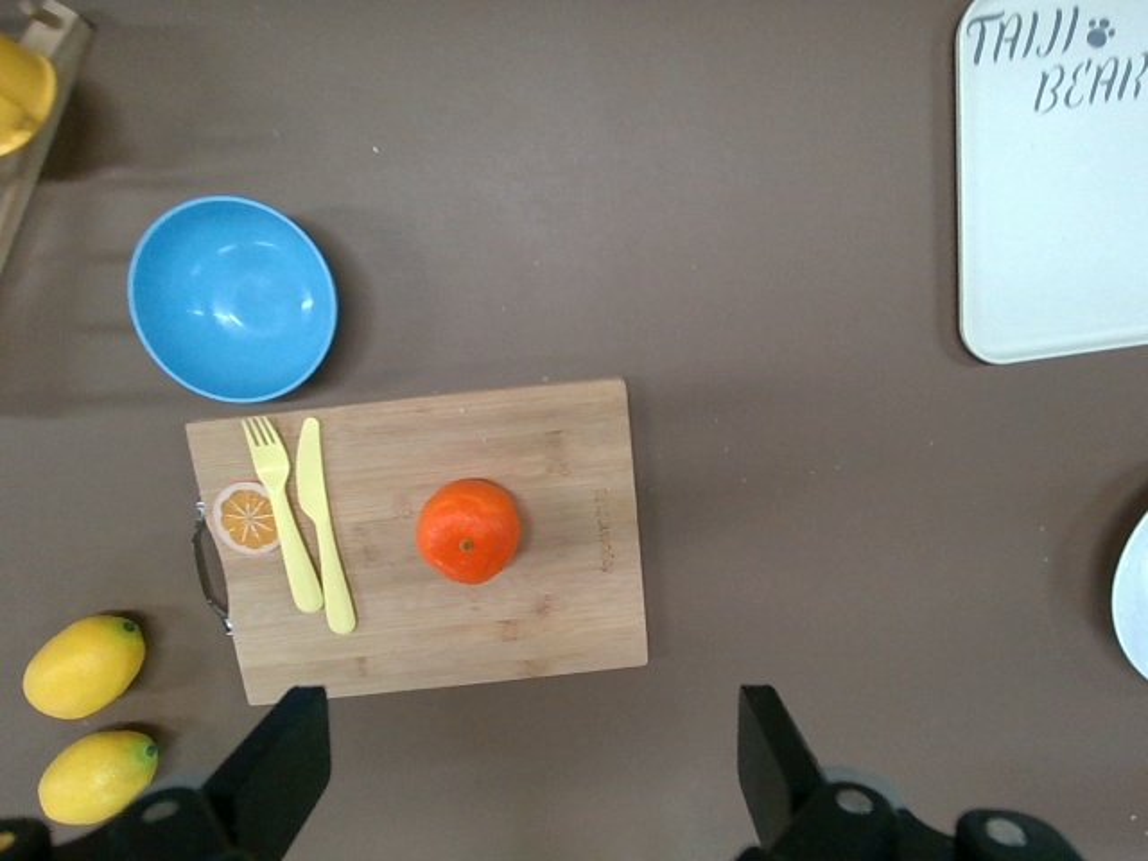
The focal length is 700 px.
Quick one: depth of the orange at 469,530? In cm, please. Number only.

47.3

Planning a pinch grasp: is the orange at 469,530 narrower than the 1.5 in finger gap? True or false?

false

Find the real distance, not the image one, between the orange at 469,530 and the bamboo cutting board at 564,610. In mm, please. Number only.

123

